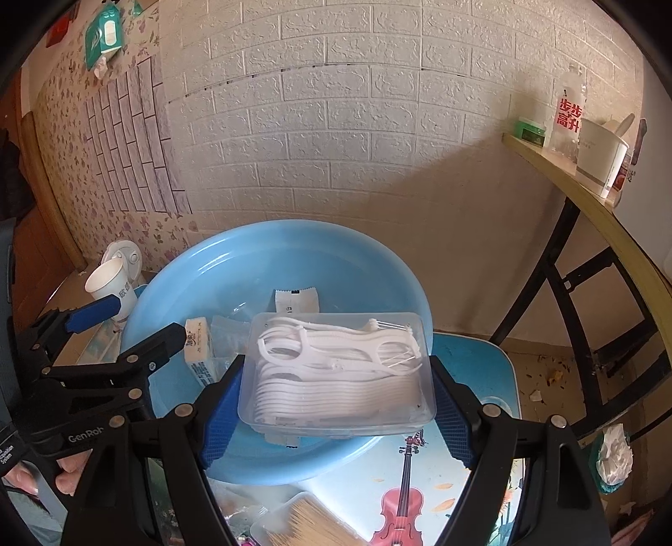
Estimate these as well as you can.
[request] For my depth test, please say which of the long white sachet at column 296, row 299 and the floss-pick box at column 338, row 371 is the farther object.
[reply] long white sachet
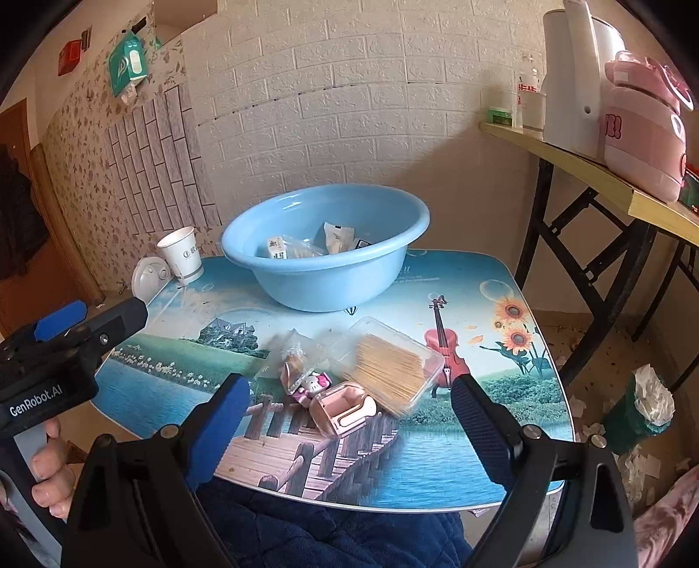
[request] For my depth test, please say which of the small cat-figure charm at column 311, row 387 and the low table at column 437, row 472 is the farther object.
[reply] small cat-figure charm
